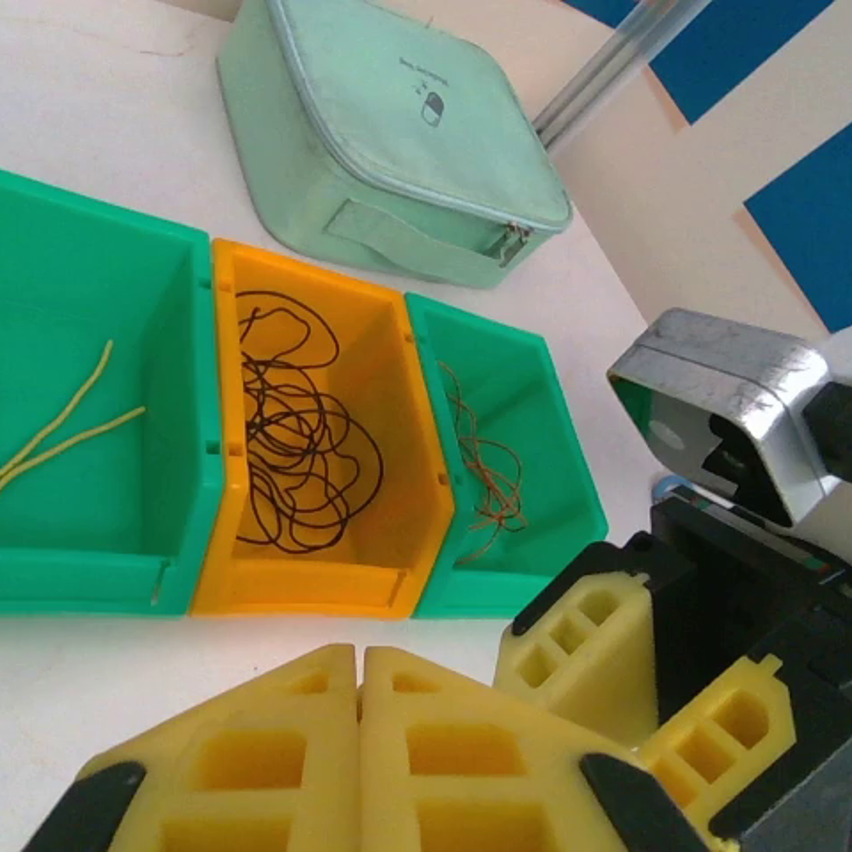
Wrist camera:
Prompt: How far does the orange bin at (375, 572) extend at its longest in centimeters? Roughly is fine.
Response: 18 centimeters.

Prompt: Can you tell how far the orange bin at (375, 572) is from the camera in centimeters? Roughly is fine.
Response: 34 centimeters.

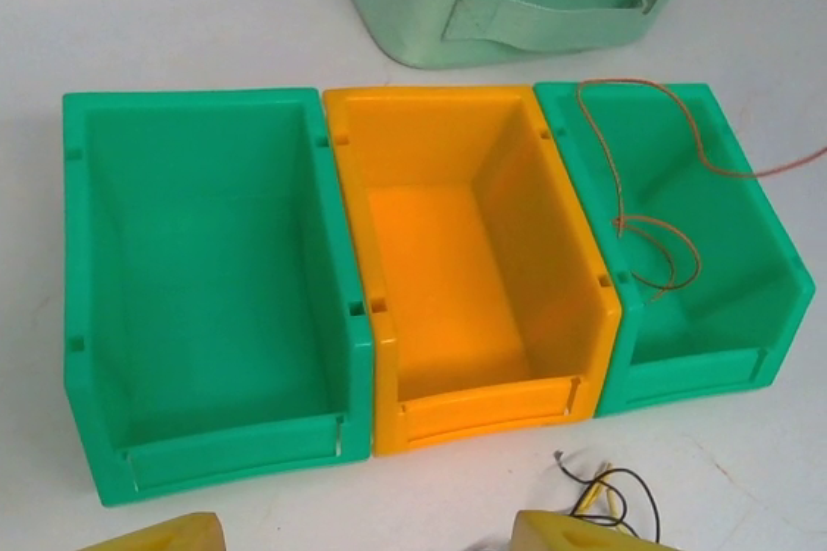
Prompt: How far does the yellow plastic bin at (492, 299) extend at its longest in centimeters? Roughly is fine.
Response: 18 centimeters.

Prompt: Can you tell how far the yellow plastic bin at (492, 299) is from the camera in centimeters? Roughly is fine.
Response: 35 centimeters.

